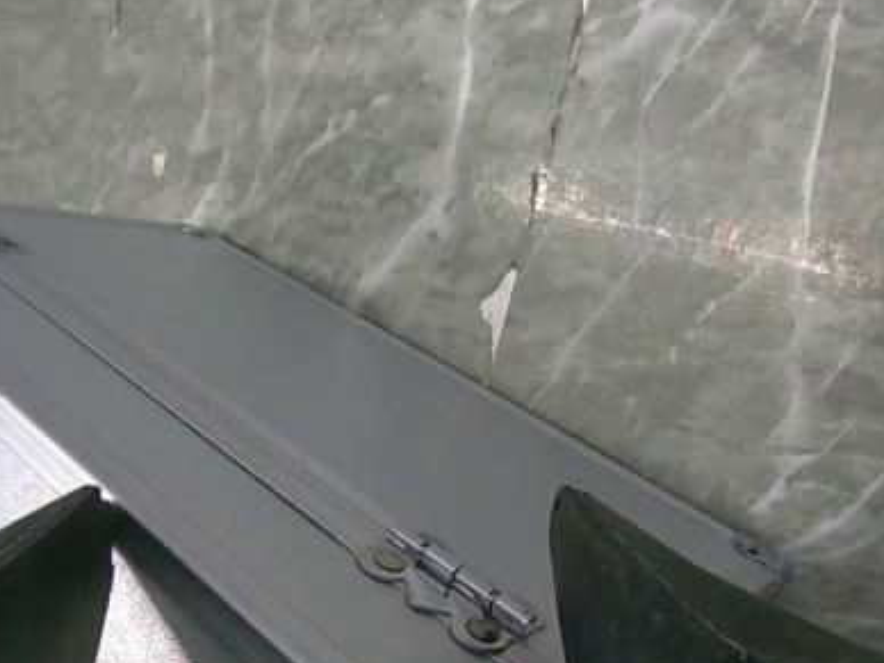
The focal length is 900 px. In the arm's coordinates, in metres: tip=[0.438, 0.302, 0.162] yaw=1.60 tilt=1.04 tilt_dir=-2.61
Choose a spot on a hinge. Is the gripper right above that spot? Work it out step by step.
Hinge: at (449, 588)
Going straight down, the gripper lands at: (660, 454)
Offset right in the picture: about 0.009 m (as if seen from straight overhead; perspective puts the point's pixel left of the landing spot)
Offset up in the picture: about -0.016 m
Picture right, in the arm's axes = (cos(yaw), sin(yaw)) = (cos(1.60), sin(1.60)) = (-0.029, 1.000)
Picture up, in the arm's axes = (-sin(yaw), cos(yaw)) = (-1.000, -0.029)
Move = offset right * picture right + offset up * picture up = 0.009 * (-0.029, 1.000) + (-0.016) * (-1.000, -0.029) = (0.016, 0.009) m
Goal = tip + move = (0.438, 0.302) + (0.016, 0.009) = (0.454, 0.311) m
Length of the move = sqrt(0.016^2 + 0.009^2) = 0.018 m
Lined up (within 0.02 m)? 0.018 < 0.02, so yes
